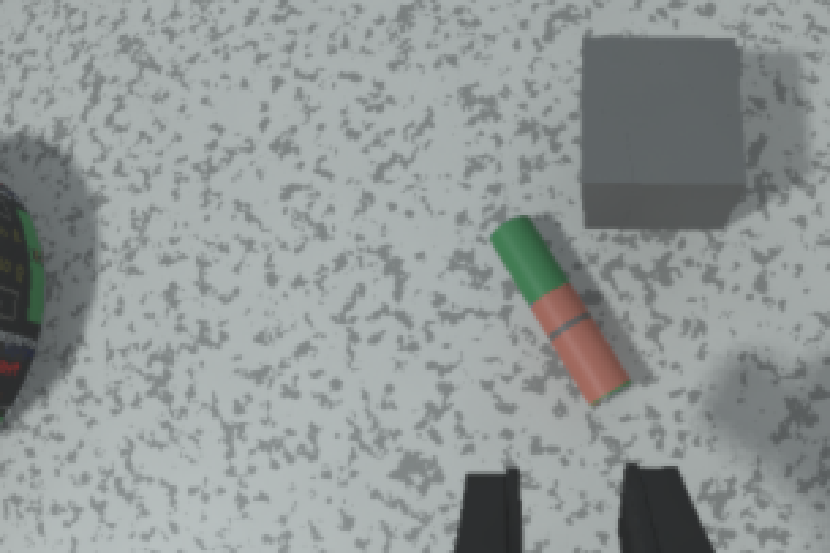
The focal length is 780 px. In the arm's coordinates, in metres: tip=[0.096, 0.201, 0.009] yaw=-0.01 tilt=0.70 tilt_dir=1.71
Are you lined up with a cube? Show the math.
Cube: at (659, 132)
Going straight down, the gripper lands at: (580, 481)
Error right in the picture ≈ 0.018 m
Error up in the picture ≈ 0.066 m
Picture right, in the arm's axes = (cos(yaw), sin(yaw)) = (cos(-0.01), sin(-0.01)) = (1.000, -0.010)
Picture up, in the arm's axes = (-sin(yaw), cos(yaw)) = (0.010, 1.000)
Move = error right · picture right + error up · picture up = 0.018 · (1.000, -0.010) + 0.066 · (0.010, 1.000) = (0.019, 0.066) m
Goal = tip + move = (0.096, 0.201) + (0.019, 0.066) = (0.115, 0.267) m
Distance to move = √(0.019² + 0.066²) = 0.069 m
Lined up (within 0.02 m)? 0.069 ≥ 0.02, so no
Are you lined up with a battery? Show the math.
Battery: at (559, 311)
Going straight down, the gripper lands at: (580, 481)
Error right in the picture ≈ -0.003 m
Error up in the picture ≈ 0.036 m
Picture right, in the arm's axes = (cos(yaw), sin(yaw)) = (cos(-0.01), sin(-0.01)) = (1.000, -0.010)
Picture up, in the arm's axes = (-sin(yaw), cos(yaw)) = (0.010, 1.000)
Move = error right · picture right + error up · picture up = -0.003 · (1.000, -0.010) + 0.036 · (0.010, 1.000) = (-0.003, 0.036) m
Goal = tip + move = (0.096, 0.201) + (-0.003, 0.036) = (0.093, 0.237) m
Distance to move = √((-0.003)² + 0.036²) = 0.036 m
Lined up (within 0.02 m)? 0.036 ≥ 0.02, so no
